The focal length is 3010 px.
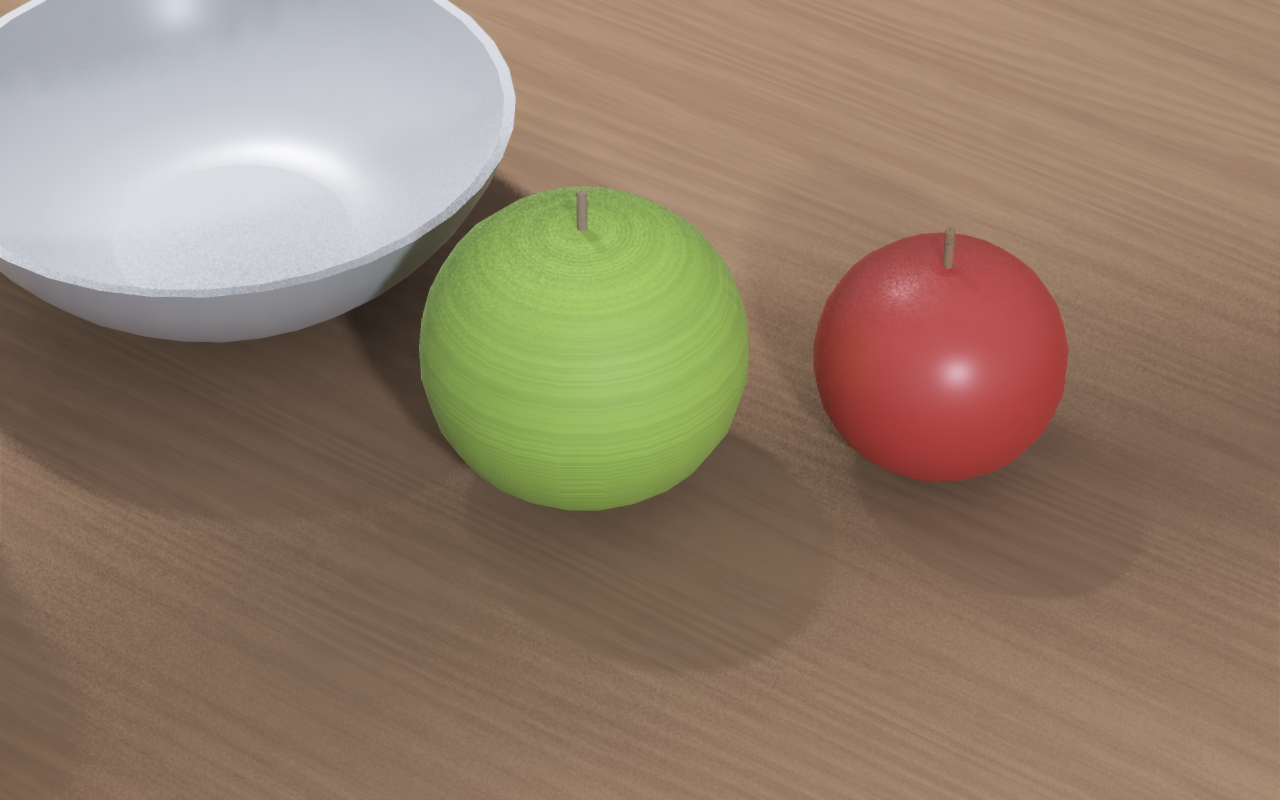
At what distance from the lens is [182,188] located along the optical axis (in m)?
0.822

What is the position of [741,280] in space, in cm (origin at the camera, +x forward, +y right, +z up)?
(79.7, 2.7, 3.2)

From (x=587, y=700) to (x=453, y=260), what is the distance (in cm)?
10.9

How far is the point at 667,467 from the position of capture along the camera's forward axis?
700 millimetres

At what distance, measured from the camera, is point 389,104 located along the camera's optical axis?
828mm

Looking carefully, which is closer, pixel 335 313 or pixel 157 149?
pixel 335 313

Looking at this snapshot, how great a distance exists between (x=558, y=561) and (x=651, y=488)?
30 millimetres

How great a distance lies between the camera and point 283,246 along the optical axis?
31.59 inches

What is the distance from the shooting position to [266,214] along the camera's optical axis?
0.813m

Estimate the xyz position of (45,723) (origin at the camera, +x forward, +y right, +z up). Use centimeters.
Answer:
(67.7, -13.4, -7.3)

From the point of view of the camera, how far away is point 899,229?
2.671ft

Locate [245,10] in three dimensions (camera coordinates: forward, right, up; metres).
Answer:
(0.839, -0.110, 0.109)

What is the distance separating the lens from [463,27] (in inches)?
31.91

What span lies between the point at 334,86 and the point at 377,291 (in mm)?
104

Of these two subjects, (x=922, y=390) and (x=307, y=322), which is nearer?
(x=922, y=390)

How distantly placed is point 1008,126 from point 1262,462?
15.0 cm

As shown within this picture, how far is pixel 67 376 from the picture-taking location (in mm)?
768

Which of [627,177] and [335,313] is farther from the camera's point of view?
[627,177]

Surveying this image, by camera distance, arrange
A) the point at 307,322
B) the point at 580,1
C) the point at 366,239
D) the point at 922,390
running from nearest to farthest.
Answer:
the point at 922,390 < the point at 307,322 < the point at 366,239 < the point at 580,1

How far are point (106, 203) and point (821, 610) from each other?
0.791 feet

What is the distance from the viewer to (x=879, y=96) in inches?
33.91

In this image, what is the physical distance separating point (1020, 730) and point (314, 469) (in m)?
0.187

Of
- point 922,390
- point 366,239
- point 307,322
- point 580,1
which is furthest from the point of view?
point 580,1
